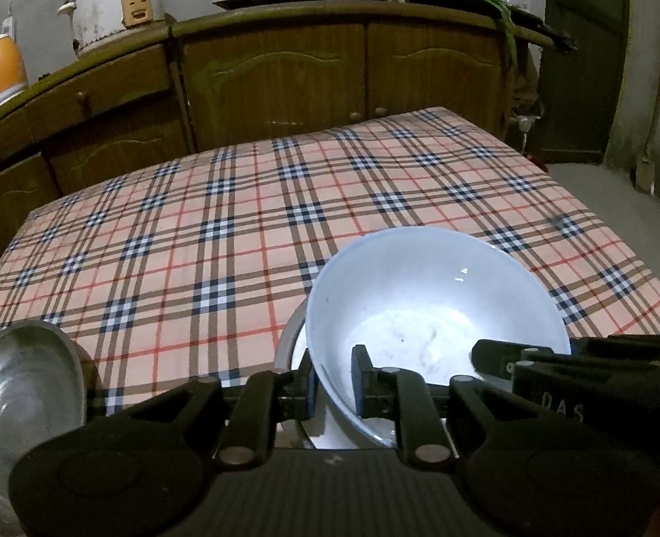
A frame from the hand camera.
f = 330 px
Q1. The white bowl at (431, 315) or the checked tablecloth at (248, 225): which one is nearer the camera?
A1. The white bowl

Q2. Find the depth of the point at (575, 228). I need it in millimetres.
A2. 323 millimetres

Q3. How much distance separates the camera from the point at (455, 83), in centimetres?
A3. 63.4 centimetres

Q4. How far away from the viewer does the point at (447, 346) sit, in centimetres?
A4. 17.9 centimetres

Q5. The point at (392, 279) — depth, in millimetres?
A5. 188 millimetres

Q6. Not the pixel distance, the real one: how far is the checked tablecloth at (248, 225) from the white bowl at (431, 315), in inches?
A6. 9.0 inches

